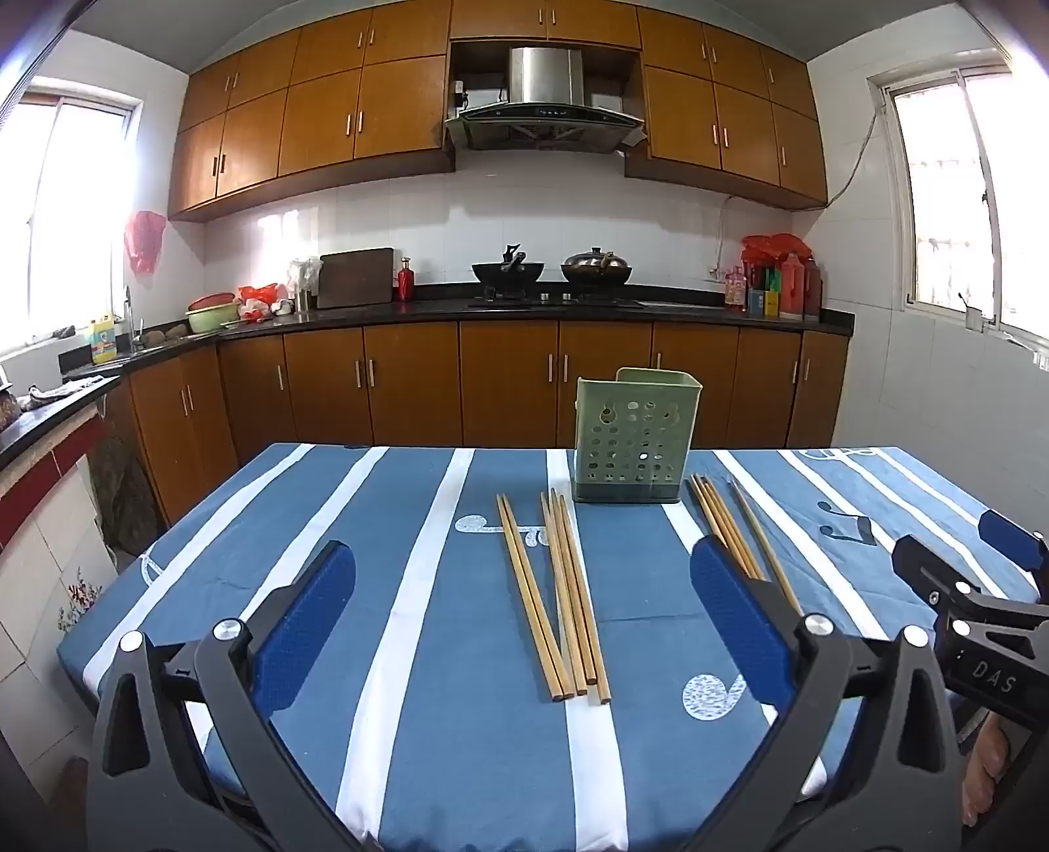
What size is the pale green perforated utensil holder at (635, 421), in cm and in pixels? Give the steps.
Actual span ~ 15.6 cm
Edges: (634, 502), (639, 368)
Apparent span = sqrt((639 - 634)**2 + (502 - 368)**2) = 134 px
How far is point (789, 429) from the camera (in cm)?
169.5
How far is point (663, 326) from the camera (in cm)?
150.8
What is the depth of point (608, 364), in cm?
155.1
